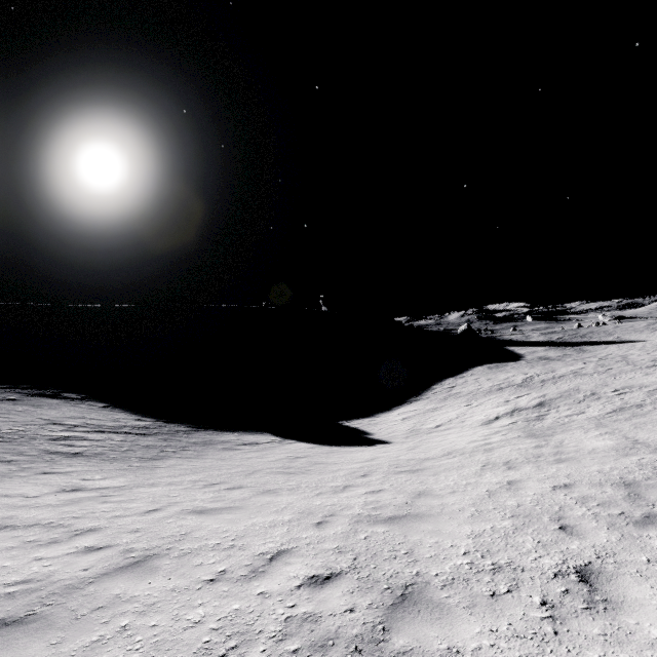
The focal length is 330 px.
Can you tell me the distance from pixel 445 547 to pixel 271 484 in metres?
6.21

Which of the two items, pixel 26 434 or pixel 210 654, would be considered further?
pixel 26 434

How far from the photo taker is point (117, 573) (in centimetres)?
484

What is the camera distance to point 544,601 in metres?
3.62

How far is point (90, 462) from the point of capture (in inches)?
521

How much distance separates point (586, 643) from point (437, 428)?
16587 mm

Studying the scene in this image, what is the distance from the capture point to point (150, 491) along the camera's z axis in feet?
30.8

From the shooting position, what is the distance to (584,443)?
34.1 feet

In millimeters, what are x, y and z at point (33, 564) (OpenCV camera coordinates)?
(-4608, 3678, 5129)

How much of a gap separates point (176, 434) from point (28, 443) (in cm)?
689

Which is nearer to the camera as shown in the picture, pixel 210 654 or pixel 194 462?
pixel 210 654

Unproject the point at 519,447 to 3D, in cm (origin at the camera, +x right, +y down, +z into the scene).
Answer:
(658, 407, 1129)

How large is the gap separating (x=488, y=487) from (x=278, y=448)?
11927mm

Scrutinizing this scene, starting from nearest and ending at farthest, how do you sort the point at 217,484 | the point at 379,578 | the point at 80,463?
1. the point at 379,578
2. the point at 217,484
3. the point at 80,463

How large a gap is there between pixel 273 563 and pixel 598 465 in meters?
8.31

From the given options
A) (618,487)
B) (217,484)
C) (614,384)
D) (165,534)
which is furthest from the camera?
(614,384)

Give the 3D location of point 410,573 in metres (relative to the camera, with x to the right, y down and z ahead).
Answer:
(1.10, 3.31, 4.44)

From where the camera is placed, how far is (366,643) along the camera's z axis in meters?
3.25

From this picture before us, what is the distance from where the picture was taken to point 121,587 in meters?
4.48

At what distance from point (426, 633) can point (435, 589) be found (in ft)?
2.62

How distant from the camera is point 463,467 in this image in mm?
9859

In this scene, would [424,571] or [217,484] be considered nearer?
[424,571]

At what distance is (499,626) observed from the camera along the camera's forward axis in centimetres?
333
